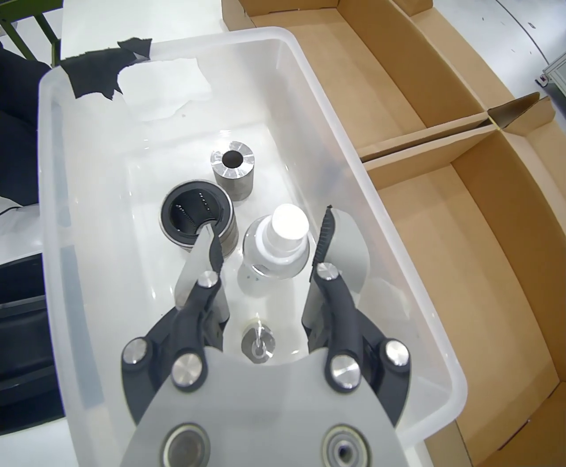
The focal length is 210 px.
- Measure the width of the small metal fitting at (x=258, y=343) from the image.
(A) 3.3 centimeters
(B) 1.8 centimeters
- A
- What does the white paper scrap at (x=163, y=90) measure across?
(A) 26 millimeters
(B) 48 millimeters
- B
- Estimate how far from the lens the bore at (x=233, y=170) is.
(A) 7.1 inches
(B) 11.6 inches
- A
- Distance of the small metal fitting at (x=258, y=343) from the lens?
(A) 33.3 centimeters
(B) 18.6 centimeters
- B
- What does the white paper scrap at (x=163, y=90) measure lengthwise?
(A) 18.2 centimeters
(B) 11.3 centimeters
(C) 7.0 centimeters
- C
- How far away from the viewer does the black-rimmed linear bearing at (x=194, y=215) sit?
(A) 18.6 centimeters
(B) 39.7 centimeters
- A
